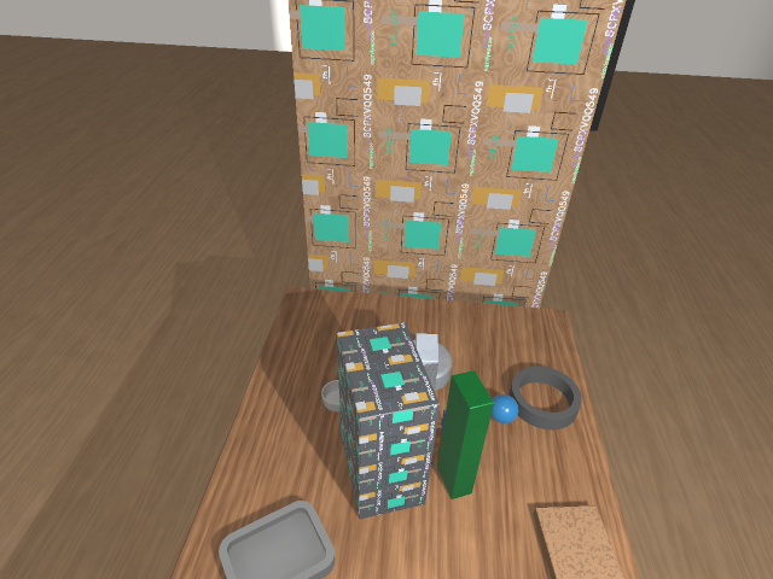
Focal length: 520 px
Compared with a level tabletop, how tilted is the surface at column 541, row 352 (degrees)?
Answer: 0 deg.
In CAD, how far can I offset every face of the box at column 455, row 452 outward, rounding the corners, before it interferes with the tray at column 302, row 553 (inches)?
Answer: 6 inches.
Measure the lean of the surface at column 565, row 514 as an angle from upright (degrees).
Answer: 90 deg.
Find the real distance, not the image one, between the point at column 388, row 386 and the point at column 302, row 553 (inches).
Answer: 9 inches.
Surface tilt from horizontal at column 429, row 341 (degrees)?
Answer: 0 deg.
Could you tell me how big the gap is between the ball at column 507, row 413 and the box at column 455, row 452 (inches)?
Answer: 3 inches.
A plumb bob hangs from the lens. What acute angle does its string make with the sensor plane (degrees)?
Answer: 38 deg.
